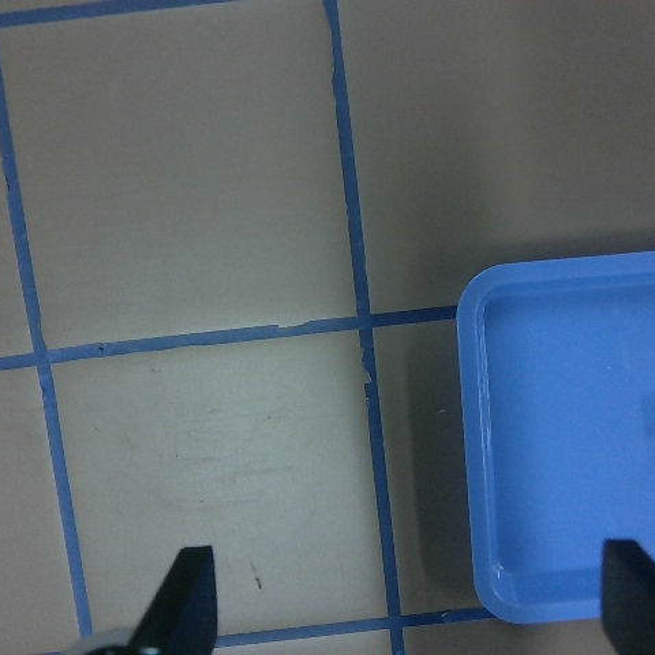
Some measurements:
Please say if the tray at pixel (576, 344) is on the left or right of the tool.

Right, I think.

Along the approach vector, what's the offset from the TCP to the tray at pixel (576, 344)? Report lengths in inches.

Estimated 12.5in.

